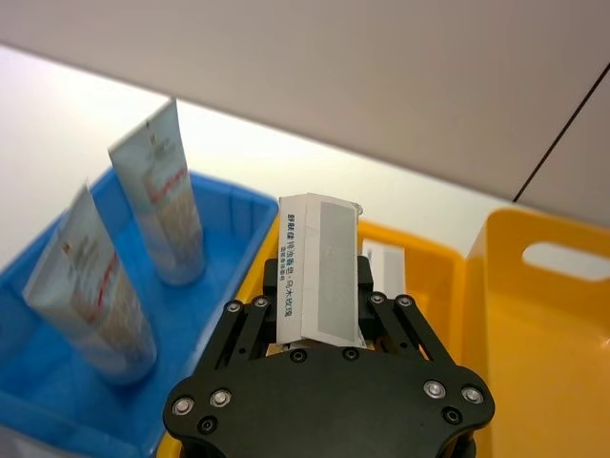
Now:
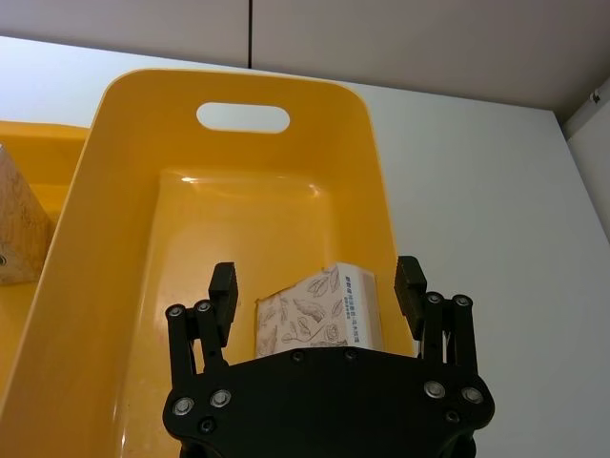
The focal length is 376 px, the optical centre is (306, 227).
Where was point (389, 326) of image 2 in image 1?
out of view
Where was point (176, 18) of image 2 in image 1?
[472, 153]
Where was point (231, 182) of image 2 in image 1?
[518, 313]
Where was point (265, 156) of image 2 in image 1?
[564, 298]
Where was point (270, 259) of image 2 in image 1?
[569, 407]
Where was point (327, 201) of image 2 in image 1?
out of view
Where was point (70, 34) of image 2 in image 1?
[370, 149]
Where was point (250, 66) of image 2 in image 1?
[513, 199]
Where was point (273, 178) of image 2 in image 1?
[559, 319]
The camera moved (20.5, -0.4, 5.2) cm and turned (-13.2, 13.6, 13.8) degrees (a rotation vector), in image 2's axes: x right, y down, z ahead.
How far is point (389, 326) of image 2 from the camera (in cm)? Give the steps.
Same point in image 1: out of view, so can't triangulate
Estimated depth ≈ 24.4 cm
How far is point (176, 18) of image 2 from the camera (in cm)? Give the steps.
Same point in image 1: (472, 153)
Lens distortion: small
With the camera's turn undone = (472, 153) rotated by (13.2, -13.6, -13.8) degrees = (351, 37)
Parallax in x = 351 − 176 = 175 px
Pixels from centre = 351 − 306 = 45 px
Depth = (focal length × move right − pixels from centre × move ahead) / parallax = (376 × 20.5 − 45 × 5.2) / 175 = (7708 − 234) / 175 = 7474 / 175 = 42.7 cm
